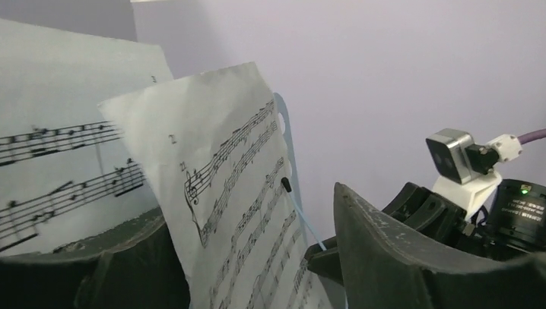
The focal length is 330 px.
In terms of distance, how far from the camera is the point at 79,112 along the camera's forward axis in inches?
4.67

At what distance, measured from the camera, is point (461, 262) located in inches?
2.46

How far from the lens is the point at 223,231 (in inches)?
6.12

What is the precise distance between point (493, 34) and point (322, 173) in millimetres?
455

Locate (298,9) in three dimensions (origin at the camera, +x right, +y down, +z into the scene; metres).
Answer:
(0.057, -0.324, 0.725)

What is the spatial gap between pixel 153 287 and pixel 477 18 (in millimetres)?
775

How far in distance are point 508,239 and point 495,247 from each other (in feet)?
0.07

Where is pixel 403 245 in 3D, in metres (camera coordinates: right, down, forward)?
(0.031, 0.022, 0.077)

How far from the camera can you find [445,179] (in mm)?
295

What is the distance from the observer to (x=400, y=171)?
0.72 m

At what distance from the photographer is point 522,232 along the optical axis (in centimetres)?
28.0

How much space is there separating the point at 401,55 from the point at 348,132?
0.20 meters

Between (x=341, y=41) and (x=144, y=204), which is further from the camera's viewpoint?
(x=341, y=41)

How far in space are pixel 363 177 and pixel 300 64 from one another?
0.29m

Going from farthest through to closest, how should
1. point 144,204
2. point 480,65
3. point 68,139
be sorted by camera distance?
point 480,65 → point 144,204 → point 68,139

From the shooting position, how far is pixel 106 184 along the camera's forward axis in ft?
0.42

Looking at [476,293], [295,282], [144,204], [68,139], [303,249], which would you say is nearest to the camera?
[476,293]

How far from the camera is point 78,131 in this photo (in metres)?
0.12

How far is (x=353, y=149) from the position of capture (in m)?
0.74

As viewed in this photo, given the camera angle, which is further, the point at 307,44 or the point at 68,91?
the point at 307,44

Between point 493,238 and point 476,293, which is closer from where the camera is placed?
point 476,293

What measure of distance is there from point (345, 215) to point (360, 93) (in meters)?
0.65

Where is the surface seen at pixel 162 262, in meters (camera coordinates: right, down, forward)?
(-0.030, 0.029, 0.090)
